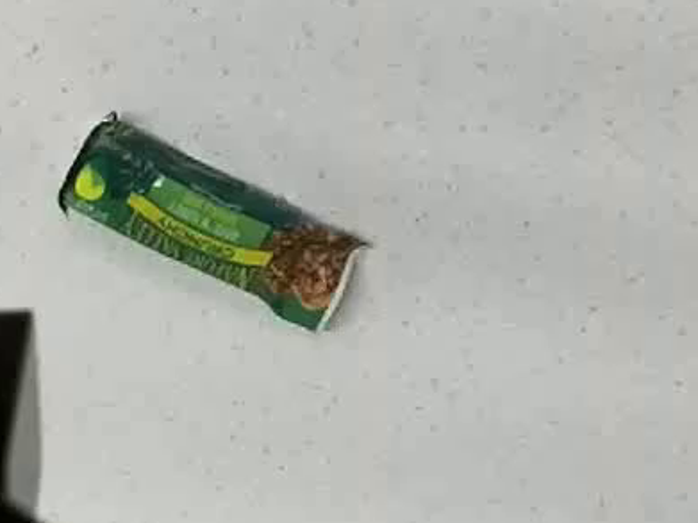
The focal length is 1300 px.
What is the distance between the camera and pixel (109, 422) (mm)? About 620 mm.
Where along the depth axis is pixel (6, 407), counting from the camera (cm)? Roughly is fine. Estimated at 13 cm.
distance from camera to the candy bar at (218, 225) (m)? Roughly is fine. That's 0.55 m.
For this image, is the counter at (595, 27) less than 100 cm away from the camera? Yes.
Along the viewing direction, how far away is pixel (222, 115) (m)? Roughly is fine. 0.55 m.
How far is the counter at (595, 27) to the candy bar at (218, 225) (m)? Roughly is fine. I get 0.17 m.
